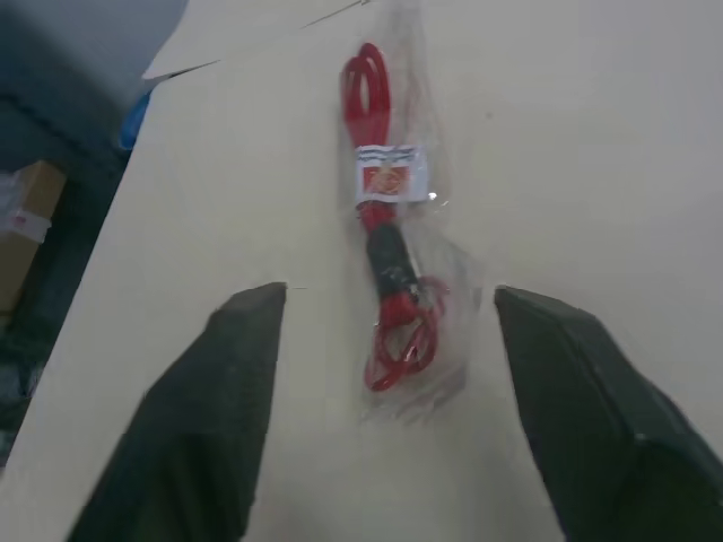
Operator: Give the 3D distance separating pixel (385, 61) and pixel (490, 114). Report lengths in inches. Leave out the unit.
Robot: 2.4
Operator: Estimate the distance from the camera to pixel (423, 163). Report lengths in inches. Leave out the unit.
Robot: 6.9
Operator: How far from the camera would you say pixel (385, 61) is? Report lengths in inches. Leave out the unit.
Robot: 8.3
Operator: In this picture, how far from the camera is pixel (490, 114)? Report lengths in inches. Leave out the unit.
Robot: 7.1
Operator: What's the difference between how far pixel (386, 283) is and how far pixel (632, 396) is from the camera? Report lengths in inches. Leave out the unit.
Robot: 3.0
Operator: So how far away from us is pixel (526, 373) in this picture? Report lengths in inches. Leave out the unit.
Robot: 3.3
